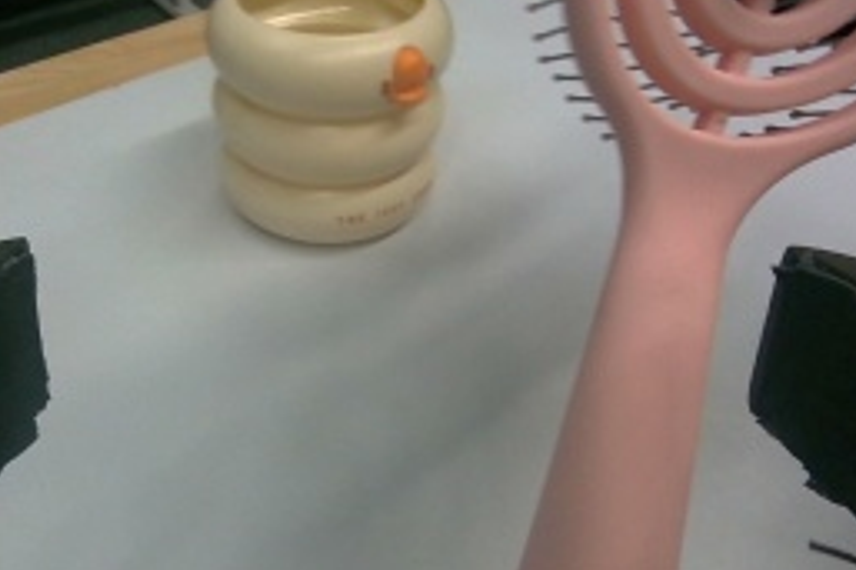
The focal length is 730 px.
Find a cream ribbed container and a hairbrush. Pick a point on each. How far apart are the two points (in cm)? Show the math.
Cream ribbed container: pixel (311, 155), depth ≈ 29.1 cm
Hairbrush: pixel (727, 35), depth ≈ 12.2 cm
Difference across the image ≈ 7.5 cm
Depth difference = 29.1 - 12.2 = 16.9 cm
Distance = √(difference across the image² + depth difference²) = √(7.5² + 16.9²) = 18.5 cm
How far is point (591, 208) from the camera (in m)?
0.35
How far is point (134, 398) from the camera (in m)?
0.27
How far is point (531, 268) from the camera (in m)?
0.32
